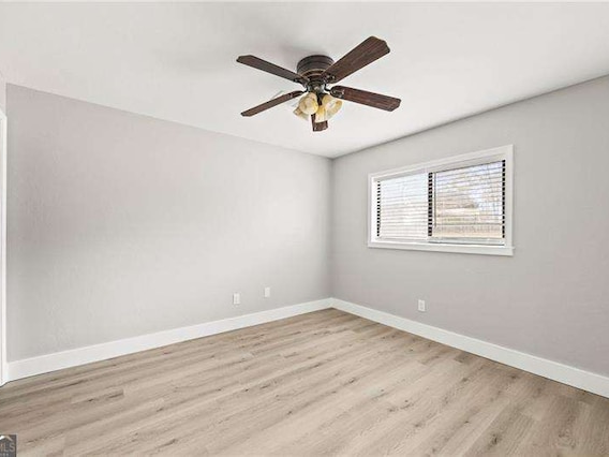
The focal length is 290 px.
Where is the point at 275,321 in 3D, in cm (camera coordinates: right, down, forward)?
(-41, 126, 395)

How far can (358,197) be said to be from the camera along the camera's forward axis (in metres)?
4.31

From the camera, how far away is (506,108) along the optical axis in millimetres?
2829

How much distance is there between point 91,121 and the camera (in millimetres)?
2673

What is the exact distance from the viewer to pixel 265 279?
12.9 ft

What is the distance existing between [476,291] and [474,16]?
241cm

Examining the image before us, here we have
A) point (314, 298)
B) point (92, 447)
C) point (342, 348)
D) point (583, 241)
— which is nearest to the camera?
point (92, 447)

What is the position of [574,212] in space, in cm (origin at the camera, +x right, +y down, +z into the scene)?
(218, -13, 246)

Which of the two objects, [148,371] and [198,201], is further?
[198,201]

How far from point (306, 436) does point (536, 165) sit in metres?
2.86

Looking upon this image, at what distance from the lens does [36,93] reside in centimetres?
241

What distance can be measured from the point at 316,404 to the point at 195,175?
8.54ft

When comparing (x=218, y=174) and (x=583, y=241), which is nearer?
(x=583, y=241)

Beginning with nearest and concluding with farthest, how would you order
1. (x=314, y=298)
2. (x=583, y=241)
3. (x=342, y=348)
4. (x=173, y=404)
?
(x=173, y=404), (x=583, y=241), (x=342, y=348), (x=314, y=298)

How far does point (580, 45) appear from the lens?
76.5 inches

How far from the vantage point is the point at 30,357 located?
238cm

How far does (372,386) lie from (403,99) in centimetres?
247

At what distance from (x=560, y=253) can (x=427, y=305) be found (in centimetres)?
134

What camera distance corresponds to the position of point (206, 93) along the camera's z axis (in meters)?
2.52

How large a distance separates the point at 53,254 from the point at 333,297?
11.7ft

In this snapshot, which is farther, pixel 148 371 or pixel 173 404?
pixel 148 371

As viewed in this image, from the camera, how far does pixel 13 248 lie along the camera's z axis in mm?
2325

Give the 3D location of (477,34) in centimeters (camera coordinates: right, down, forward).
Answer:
(105, -118, 182)
